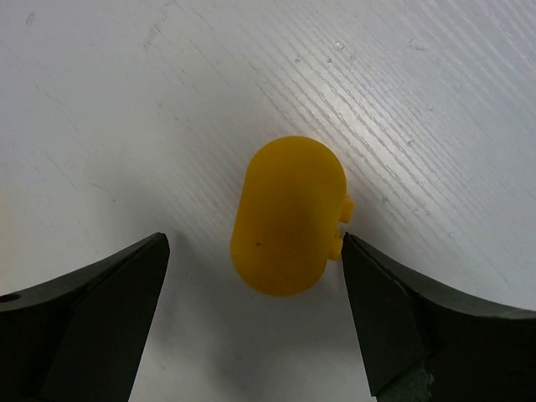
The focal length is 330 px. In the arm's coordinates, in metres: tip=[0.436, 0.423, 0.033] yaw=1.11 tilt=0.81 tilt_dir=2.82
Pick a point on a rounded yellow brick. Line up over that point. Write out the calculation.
Rounded yellow brick: at (295, 201)
Going straight down, the gripper lands at: (254, 242)
Gap right in the image ≈ 0.020 m
Gap up in the image ≈ 0.021 m
Image right, in the arm's axes = (cos(yaw), sin(yaw)) = (cos(1.11), sin(1.11)) = (0.445, 0.896)
Image up, in the arm's axes = (-sin(yaw), cos(yaw)) = (-0.896, 0.445)
Move = gap right * image right + gap up * image up = 0.020 * (0.445, 0.896) + 0.021 * (-0.896, 0.445) = (-0.010, 0.027) m
Target = tip + move = (0.436, 0.423) + (-0.010, 0.027) = (0.426, 0.450) m
Distance to move = sqrt((-0.010)^2 + 0.027^2) = 0.029 m
Lined up before moving (within 0.02 m)? 0.029 >= 0.02, so no
